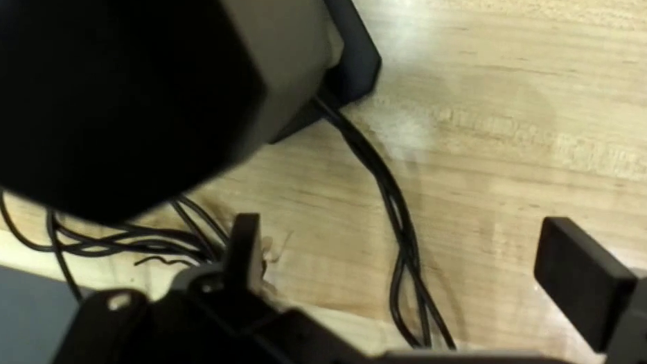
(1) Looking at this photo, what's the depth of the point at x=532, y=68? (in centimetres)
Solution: 20.1 cm
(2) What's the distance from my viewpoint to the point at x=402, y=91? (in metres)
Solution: 0.209 m
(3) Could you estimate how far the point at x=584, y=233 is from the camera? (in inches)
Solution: 5.7 in
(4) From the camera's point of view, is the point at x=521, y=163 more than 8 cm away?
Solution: Yep
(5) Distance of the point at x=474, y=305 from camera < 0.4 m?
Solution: Yep
